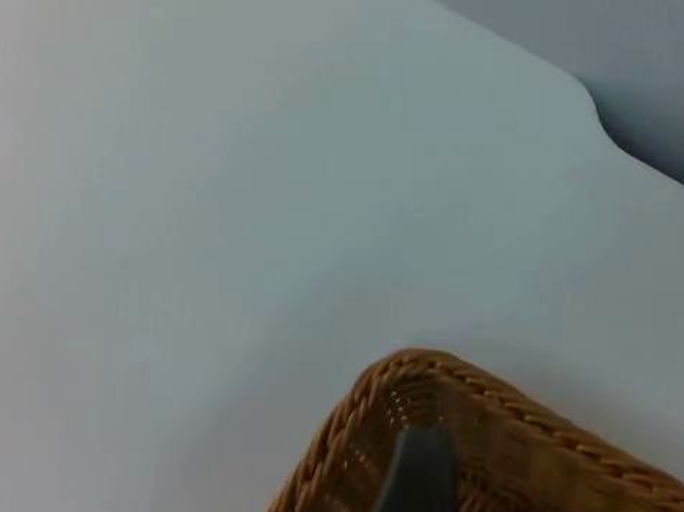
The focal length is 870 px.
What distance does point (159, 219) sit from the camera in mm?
544

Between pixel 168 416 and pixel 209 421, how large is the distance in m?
0.02

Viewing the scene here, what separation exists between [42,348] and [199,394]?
0.10 m

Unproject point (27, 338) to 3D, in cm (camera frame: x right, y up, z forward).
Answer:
(-18.4, -4.8, 52.3)

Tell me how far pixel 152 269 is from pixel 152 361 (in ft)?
0.19

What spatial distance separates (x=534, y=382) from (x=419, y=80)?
0.21 meters

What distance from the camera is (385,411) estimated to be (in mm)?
411

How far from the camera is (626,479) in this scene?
36.9 cm

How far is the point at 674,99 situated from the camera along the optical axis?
1.592 feet

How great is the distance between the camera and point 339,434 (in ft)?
1.30

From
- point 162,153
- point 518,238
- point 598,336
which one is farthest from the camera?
point 162,153

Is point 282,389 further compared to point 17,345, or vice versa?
point 17,345

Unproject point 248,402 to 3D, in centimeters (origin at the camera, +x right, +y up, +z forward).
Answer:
(-5.1, -8.1, 48.2)

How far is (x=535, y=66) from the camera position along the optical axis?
1.788 ft

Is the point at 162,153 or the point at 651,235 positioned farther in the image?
the point at 162,153

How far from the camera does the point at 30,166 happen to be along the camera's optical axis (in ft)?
1.90

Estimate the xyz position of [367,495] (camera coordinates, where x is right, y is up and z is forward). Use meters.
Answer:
(0.012, -0.116, 0.424)

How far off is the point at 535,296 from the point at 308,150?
17.1 cm

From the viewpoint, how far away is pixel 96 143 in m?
0.58

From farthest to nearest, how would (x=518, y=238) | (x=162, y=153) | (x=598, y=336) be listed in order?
1. (x=162, y=153)
2. (x=518, y=238)
3. (x=598, y=336)

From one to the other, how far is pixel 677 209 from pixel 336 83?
0.739ft

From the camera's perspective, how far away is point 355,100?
55.8 centimetres

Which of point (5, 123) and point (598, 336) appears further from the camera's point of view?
point (5, 123)
